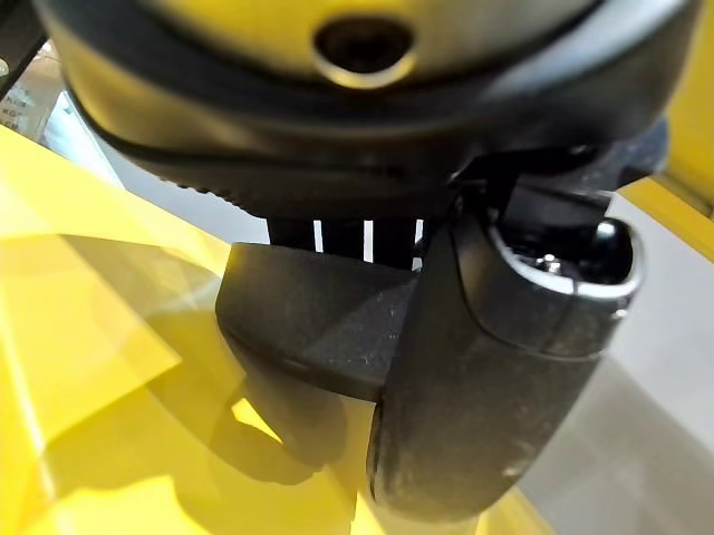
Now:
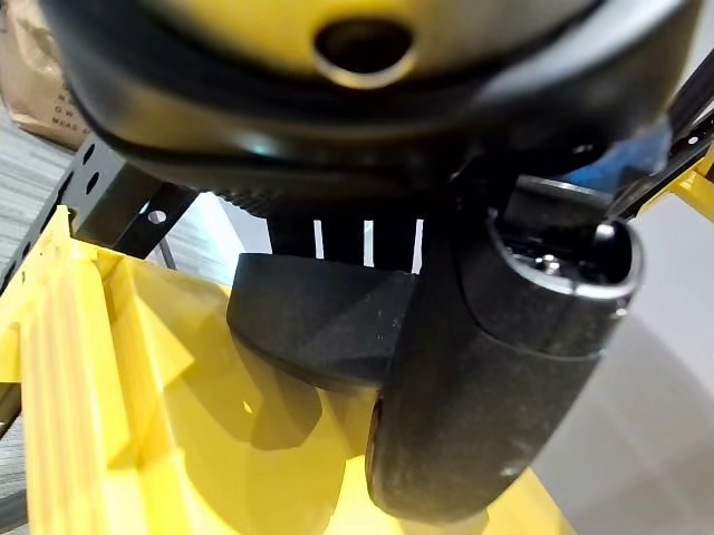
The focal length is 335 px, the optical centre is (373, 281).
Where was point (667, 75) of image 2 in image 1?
on the gripper
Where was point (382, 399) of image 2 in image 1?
on the gripper
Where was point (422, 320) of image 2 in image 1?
on the gripper
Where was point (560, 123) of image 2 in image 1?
on the gripper
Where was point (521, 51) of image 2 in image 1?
on the gripper
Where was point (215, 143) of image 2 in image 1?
on the gripper
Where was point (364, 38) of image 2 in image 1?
on the gripper
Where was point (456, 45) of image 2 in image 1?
on the gripper
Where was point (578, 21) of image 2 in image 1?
on the gripper
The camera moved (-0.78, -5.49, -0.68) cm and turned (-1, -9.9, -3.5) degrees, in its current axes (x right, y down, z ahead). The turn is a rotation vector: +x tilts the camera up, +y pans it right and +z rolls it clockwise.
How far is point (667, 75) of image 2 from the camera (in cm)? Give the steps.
Match in image 1: it moves with the camera, so can't triangulate
Depth ~ 4.5 cm
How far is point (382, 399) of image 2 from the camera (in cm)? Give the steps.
Match in image 1: it moves with the camera, so can't triangulate
Depth ~ 8.3 cm
